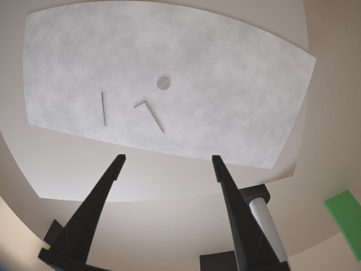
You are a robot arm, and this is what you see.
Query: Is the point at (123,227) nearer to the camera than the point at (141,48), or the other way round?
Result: The point at (141,48)
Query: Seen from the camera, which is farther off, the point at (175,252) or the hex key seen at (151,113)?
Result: The point at (175,252)
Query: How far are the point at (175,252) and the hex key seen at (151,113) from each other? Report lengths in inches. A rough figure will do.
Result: 103 inches
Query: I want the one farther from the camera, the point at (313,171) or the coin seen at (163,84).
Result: The point at (313,171)
